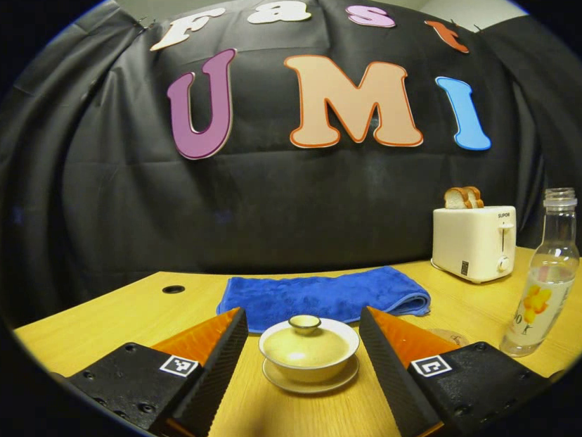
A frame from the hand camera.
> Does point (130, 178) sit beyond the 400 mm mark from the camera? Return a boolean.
true
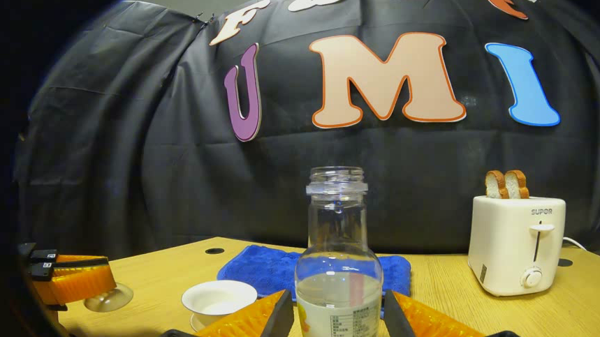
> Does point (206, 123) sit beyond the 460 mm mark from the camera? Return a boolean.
true
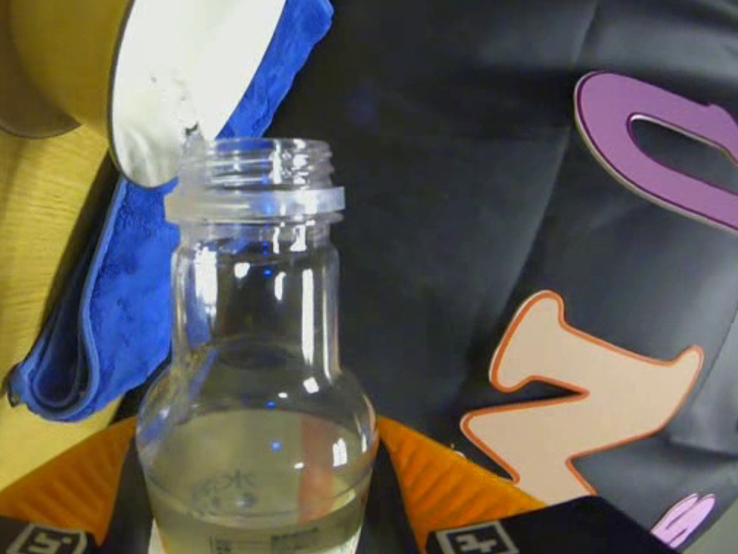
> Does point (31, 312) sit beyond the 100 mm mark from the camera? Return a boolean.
true
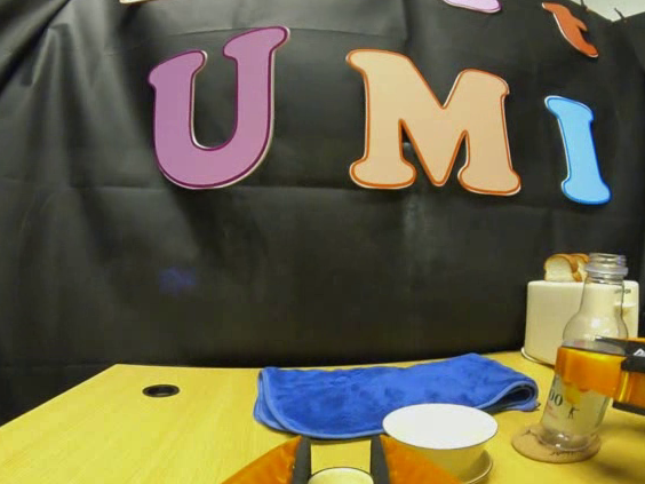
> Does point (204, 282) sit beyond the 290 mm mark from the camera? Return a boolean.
true
